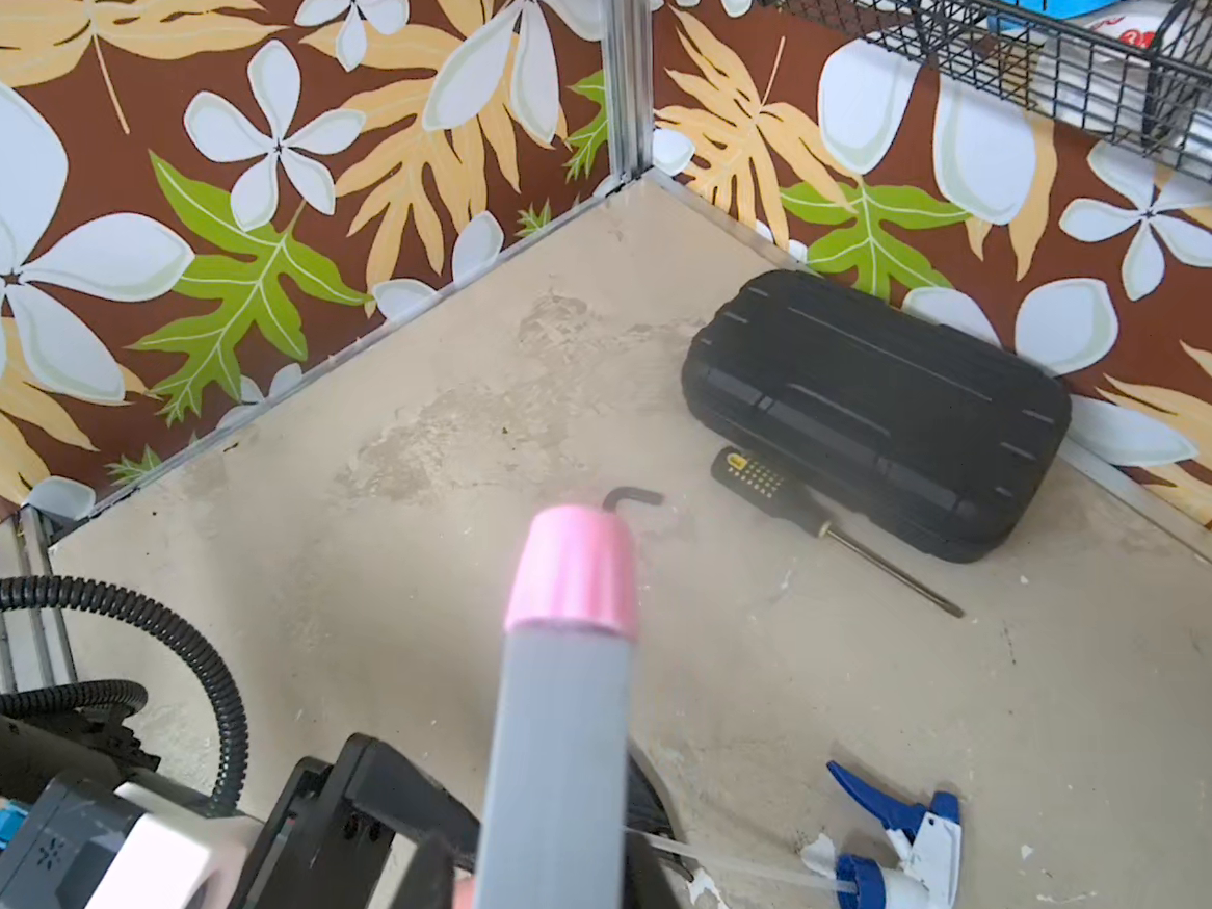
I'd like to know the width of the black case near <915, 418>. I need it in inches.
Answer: My estimate is 5.6 inches.
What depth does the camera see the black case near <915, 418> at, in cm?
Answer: It's roughly 48.1 centimeters from the lens.
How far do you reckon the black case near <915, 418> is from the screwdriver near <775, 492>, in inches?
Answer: I get 4.0 inches.
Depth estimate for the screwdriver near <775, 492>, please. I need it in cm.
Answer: Roughly 52.1 centimeters.
